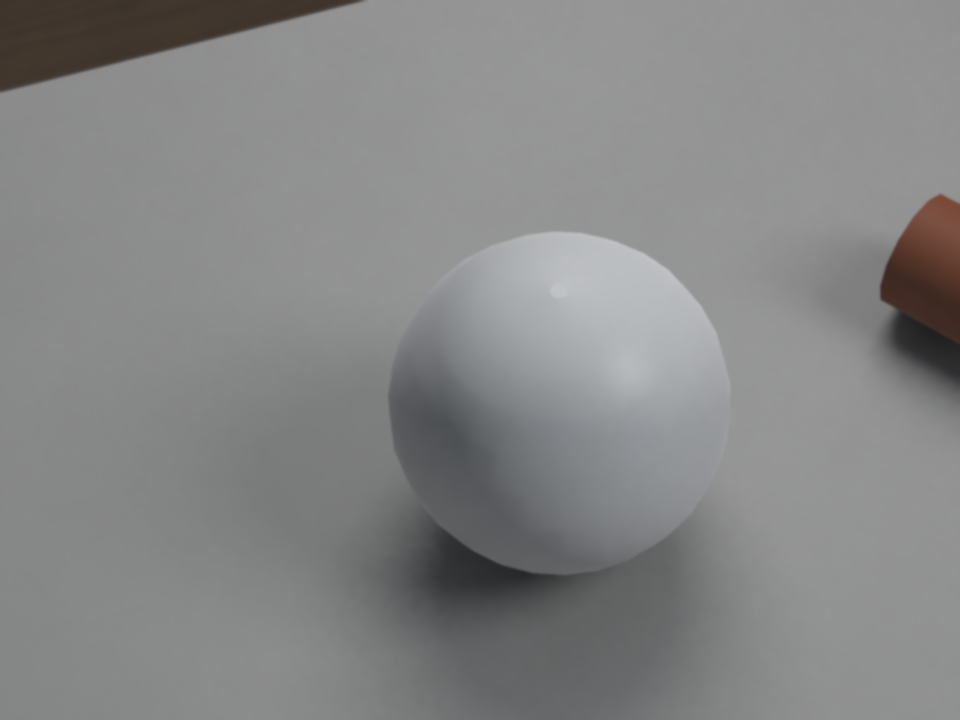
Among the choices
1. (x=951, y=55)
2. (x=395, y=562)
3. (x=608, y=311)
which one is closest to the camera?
(x=608, y=311)

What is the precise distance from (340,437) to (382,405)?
11 mm

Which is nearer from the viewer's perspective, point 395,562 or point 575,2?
point 395,562

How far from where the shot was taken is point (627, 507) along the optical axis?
0.40 meters

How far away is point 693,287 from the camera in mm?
478

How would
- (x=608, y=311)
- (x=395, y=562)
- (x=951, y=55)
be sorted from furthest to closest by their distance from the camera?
(x=951, y=55) → (x=395, y=562) → (x=608, y=311)

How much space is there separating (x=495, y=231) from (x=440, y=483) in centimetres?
10.0

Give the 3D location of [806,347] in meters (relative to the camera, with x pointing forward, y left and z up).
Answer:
(0.467, -0.066, 0.003)

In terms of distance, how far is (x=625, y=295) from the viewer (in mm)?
398

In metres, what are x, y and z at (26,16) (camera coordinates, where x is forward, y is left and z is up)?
(1.525, 0.300, 0.227)

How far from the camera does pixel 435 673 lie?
1.383ft

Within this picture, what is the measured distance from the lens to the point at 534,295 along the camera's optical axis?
396 millimetres

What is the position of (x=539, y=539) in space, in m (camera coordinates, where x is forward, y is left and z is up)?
(0.401, -0.010, -0.031)

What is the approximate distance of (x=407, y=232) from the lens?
49.0cm

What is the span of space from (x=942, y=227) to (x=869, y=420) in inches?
1.59

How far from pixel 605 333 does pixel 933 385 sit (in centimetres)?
9.7

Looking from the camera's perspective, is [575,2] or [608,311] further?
[575,2]

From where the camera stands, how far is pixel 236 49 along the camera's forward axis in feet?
1.73

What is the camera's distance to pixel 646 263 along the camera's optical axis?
410mm

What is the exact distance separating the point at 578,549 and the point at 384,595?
4.7 centimetres

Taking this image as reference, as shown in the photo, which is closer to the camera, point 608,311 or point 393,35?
point 608,311

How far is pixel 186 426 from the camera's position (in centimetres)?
45.9
